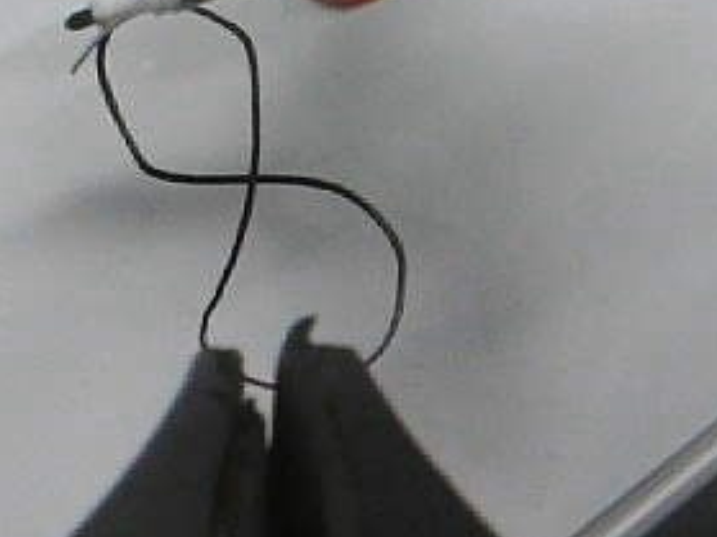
Out of point [553, 368] and point [50, 78], the one further from the camera is point [553, 368].
Checking point [289, 129] against point [687, 170], the one with less depth is point [289, 129].
Point [26, 484] sits 37 cm from the camera.
Relative to the camera, point [29, 510] sits at a depth of 37 cm.
The camera is separated from point [373, 158] by 42 cm.
